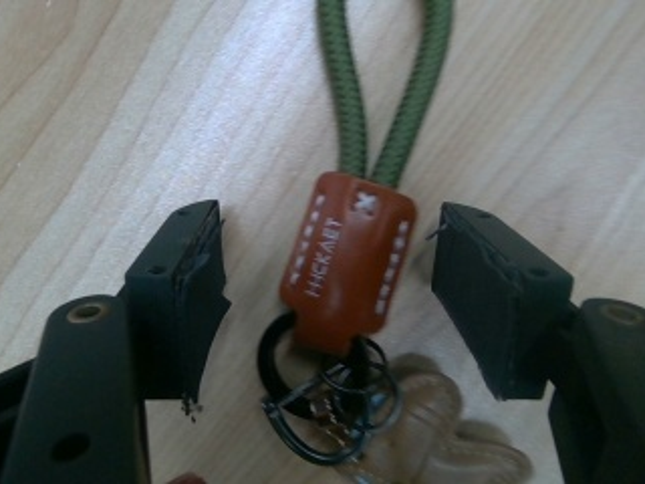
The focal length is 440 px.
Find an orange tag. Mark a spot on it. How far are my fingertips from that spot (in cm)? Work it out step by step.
Where the fingertips would meet: at (321, 223), depth ≈ 10.8 cm
Orange tag: at (351, 247), depth ≈ 10.1 cm
Forward = object depth - fingertip depth = 10.1 - 10.8 = -0.7 cm
Right of the fingertips ≈ 0.7 cm
Down from the fingertips ≈ 0.6 cm
Straight-line distance = √(forward² + right² + down²) = √((-0.7)² + 0.7² + 0.6²) = 1.2 cm
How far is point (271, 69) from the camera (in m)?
0.11
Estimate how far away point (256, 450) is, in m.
0.11
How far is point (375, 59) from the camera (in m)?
0.11
